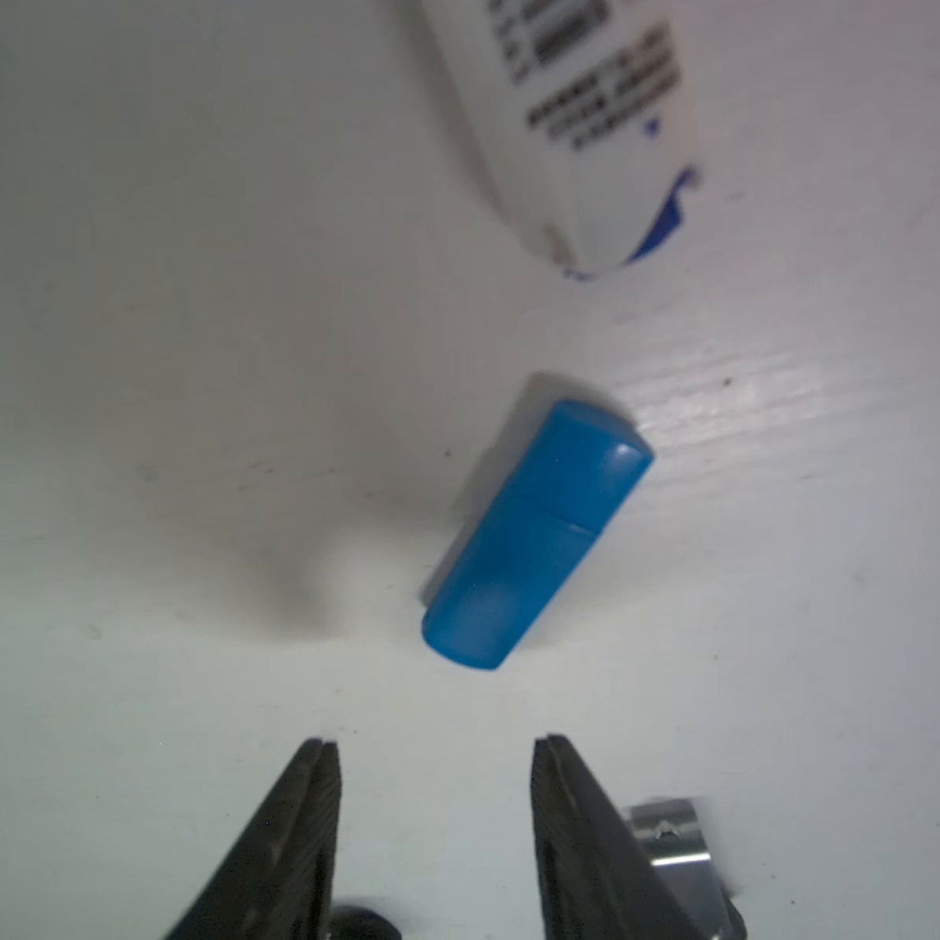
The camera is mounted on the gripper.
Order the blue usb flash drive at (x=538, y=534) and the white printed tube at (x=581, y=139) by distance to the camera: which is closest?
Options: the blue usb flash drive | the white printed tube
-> the white printed tube
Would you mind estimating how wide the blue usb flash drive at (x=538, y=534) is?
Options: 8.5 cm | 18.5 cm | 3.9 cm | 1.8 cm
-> 1.8 cm
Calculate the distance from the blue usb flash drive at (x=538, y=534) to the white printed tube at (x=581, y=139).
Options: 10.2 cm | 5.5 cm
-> 5.5 cm
